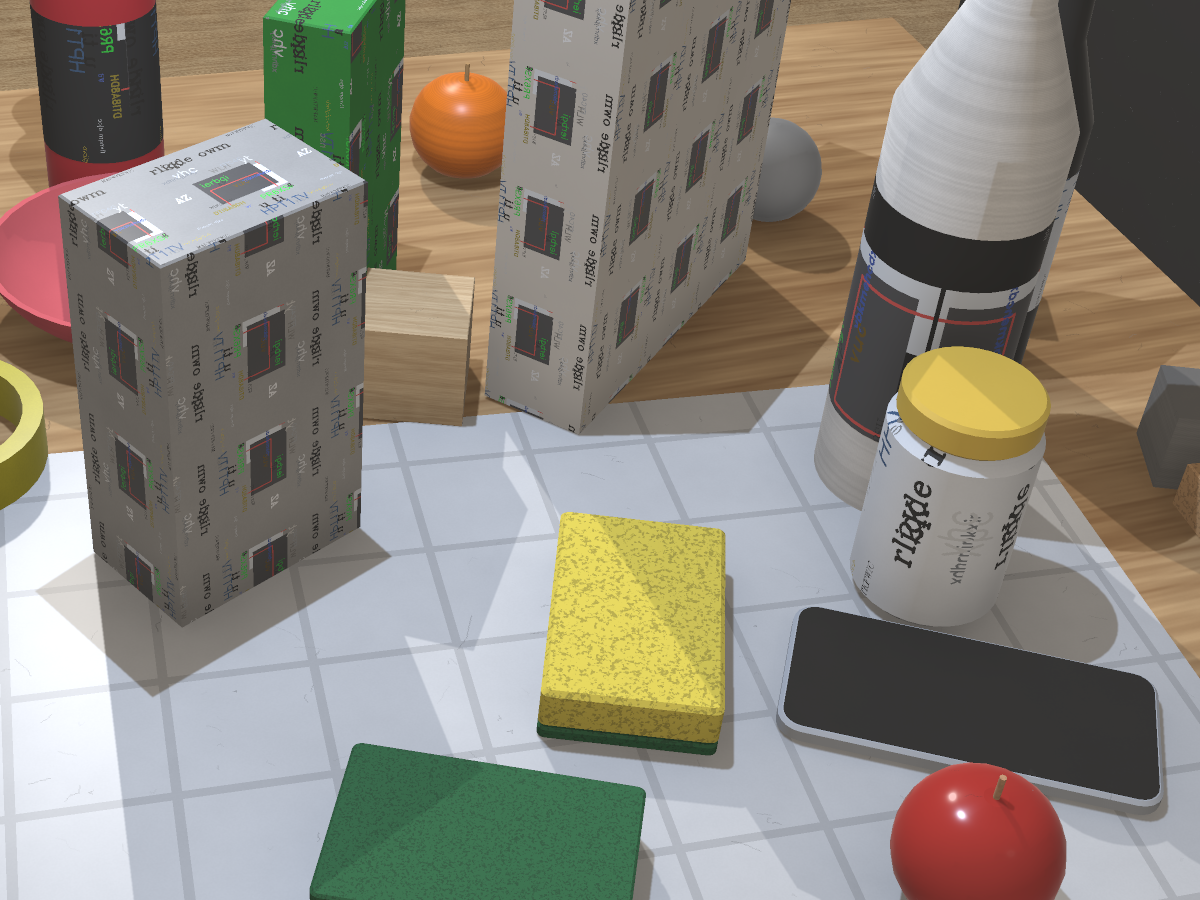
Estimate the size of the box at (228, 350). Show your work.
Physical size ≈ 18.3 cm
Edge pixels: (207, 140), (252, 587)
Apparent size = √((252 - 207)² + (587 - 140)²) = 449 px
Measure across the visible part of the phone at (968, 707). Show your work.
Physical size ≈ 15.0 cm
Edge pixels: (784, 667), (1160, 749)
Apparent size = √((1160 - 784)² + (749 - 667)²) = 385 px
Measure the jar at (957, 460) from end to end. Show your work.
Physical size ≈ 11.8 cm
Edge pixels: (917, 624), (985, 350)
Apparent size = √((985 - 917)² + (624 - 350)²) = 282 px
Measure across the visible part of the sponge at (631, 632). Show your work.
Physical size ≈ 6.9 cm
Edge pixels: (548, 623), (724, 643)
Apparent size = √((724 - 548)² + (643 - 623)²) = 177 px
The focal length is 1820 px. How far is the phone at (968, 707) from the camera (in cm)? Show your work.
Depth = focal length × physical size / apparent size = 1820 × 15.0 / 385 = 70.9 cm
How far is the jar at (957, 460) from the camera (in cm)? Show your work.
Depth = focal length × physical size / apparent size = 1820 × 11.8 / 282 = 76.2 cm
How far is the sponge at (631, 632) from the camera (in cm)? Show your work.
Depth = focal length × physical size / apparent size = 1820 × 6.9 / 177 = 70.9 cm
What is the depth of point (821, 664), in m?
0.734
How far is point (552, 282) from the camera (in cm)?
80.6
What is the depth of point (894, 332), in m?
0.767
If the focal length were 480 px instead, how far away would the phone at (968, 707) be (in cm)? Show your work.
Depth = focal length × physical size / apparent size = 480 × 15.0 / 385 = 18.7 cm
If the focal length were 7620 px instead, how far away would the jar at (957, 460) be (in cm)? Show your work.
Depth = focal length × physical size / apparent size = 7620 × 11.8 / 282 = 318.9 cm
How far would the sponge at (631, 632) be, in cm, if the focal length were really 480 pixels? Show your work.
Depth = focal length × physical size / apparent size = 480 × 6.9 / 177 = 18.7 cm
